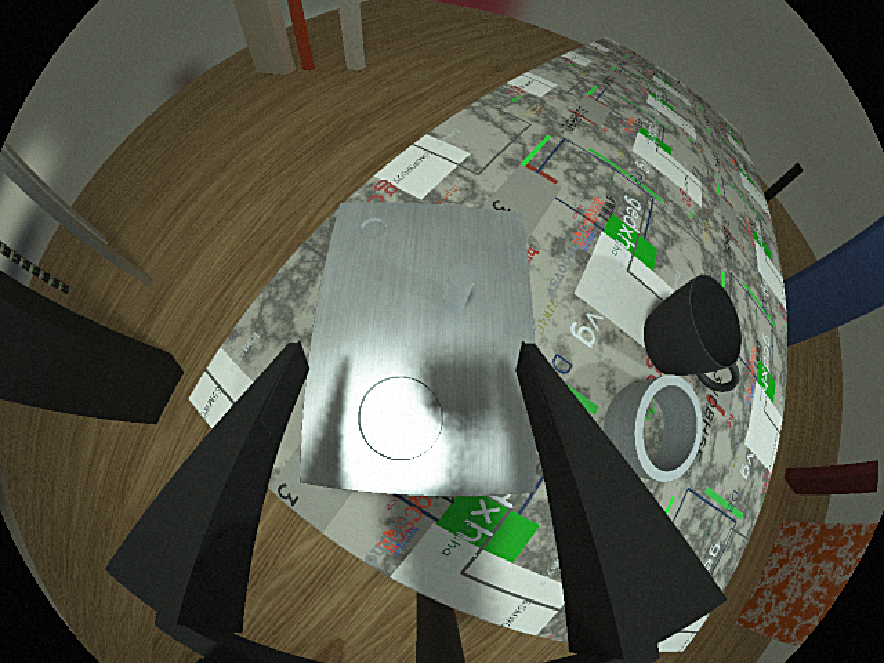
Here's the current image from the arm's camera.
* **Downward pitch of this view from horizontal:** 73 deg
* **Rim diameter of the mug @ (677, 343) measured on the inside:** 9 cm
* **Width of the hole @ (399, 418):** 5 cm
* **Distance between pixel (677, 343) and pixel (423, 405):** 23 cm
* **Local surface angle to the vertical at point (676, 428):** 0 deg
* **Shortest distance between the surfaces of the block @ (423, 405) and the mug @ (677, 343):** 15 cm
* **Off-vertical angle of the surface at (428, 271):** 90 deg
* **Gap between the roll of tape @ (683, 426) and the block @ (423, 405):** 10 cm
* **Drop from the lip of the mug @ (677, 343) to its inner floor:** 8 cm
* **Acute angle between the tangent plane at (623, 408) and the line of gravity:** 0 deg
